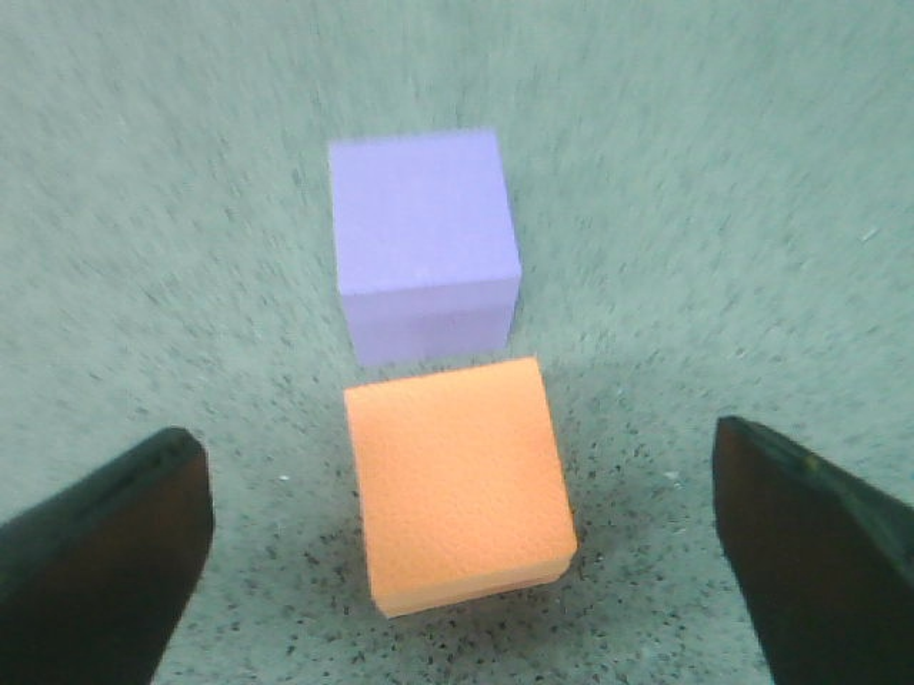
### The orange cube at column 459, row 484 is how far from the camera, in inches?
7.2 in

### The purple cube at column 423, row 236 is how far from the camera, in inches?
8.5 in

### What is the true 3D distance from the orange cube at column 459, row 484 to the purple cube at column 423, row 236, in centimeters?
7.7 cm

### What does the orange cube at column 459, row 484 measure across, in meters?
0.053 m

